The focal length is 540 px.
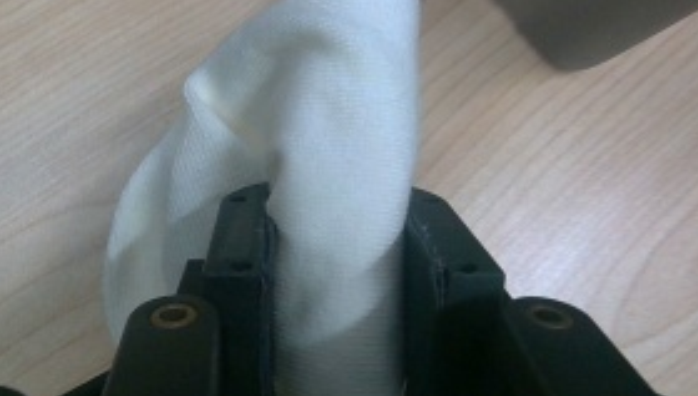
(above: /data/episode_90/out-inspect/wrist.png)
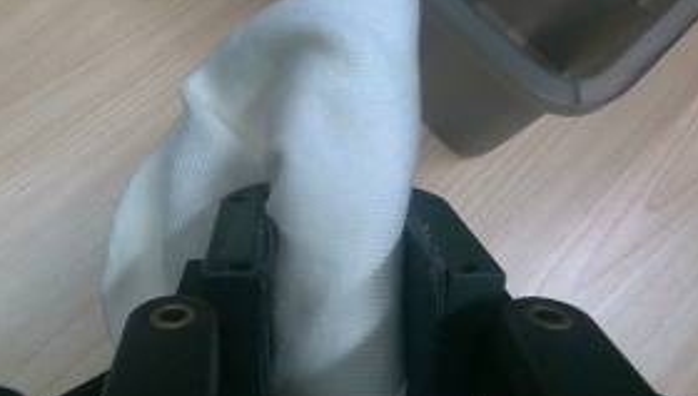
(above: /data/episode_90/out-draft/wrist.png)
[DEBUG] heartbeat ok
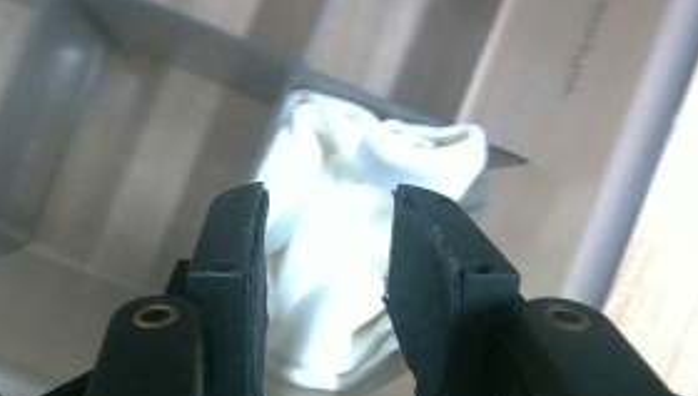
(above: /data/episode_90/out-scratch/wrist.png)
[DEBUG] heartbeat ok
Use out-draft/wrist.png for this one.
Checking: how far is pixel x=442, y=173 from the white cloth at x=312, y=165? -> 160 mm.
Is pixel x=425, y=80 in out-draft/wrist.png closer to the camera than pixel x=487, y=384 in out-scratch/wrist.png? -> Nope.
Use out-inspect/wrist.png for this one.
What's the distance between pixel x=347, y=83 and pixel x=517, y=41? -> 109 mm.
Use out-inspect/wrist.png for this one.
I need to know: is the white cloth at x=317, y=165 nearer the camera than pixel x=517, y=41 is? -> Yep.
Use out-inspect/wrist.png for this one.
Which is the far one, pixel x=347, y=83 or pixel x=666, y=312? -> Pixel x=666, y=312.
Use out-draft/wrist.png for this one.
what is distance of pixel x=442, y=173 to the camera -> 243 mm.
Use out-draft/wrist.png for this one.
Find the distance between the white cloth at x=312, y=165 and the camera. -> 90 mm.
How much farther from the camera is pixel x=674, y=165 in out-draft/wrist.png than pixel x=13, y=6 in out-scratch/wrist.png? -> 105 mm.
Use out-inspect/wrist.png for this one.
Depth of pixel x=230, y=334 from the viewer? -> 75 mm.
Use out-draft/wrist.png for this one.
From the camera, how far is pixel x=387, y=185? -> 91 mm.
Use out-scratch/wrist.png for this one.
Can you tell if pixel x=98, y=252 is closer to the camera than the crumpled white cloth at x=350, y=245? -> Nope.
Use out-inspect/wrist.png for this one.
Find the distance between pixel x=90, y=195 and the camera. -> 145 mm.
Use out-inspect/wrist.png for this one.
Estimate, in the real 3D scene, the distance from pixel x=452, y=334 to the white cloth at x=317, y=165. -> 33 mm.
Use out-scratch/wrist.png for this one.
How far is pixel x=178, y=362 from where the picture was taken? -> 61 mm.
